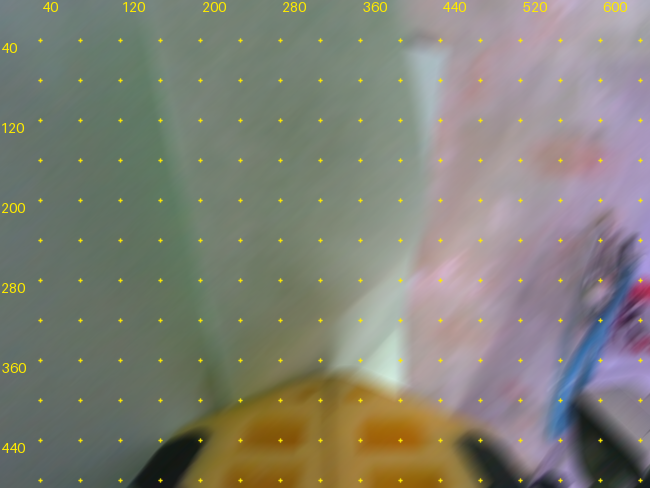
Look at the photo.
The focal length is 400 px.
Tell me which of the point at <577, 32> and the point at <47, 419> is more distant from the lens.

point at <577, 32>

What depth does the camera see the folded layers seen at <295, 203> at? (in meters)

0.070

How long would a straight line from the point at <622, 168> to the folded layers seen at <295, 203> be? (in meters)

0.336

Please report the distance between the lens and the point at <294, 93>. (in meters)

0.063

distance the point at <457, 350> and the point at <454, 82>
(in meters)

0.098

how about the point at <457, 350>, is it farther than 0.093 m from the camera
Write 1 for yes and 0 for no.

1

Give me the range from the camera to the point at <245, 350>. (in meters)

0.072

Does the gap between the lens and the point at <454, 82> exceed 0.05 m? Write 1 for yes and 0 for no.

1

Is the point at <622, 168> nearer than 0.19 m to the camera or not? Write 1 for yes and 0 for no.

0

